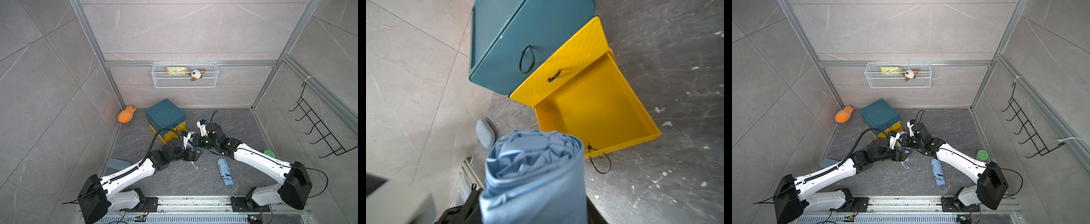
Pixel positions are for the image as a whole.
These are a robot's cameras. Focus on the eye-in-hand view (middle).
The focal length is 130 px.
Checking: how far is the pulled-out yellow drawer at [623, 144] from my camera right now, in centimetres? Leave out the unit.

20.2

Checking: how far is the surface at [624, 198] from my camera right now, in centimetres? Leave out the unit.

21.5

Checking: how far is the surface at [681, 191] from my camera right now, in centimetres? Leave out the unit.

17.9

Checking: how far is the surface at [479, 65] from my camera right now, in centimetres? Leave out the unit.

17.8

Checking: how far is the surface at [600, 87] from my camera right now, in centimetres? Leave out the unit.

28.1

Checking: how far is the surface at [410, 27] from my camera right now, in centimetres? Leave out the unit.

43.3

